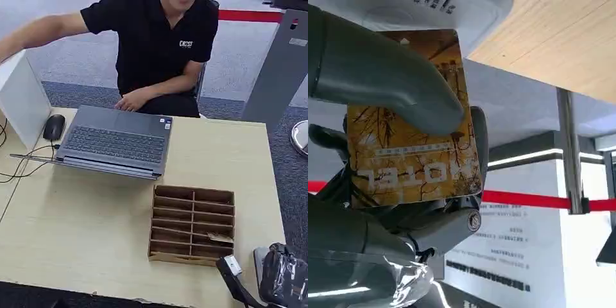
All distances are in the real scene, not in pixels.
Measured point to point, point <554, 222> and point <587, 160> are 3.2 feet apart.
The actual distance between point <527, 119> and point <595, 38> is close to 8.7 feet.
The distance separating point <573, 263> and point <604, 231> is roughly 2.3 feet.
The extra depth of point <587, 160> over point <573, 263> is 1.7 feet.
Of point <595, 38> and point <604, 231>, the camera is farther from point <604, 231>.
The z-distance from the camera to point <527, 119> is 9.2 feet.
Looking through the camera, point <503, 232> is about 11.8 feet away.
Measured from the camera, point <554, 222> is 9.9 feet away.
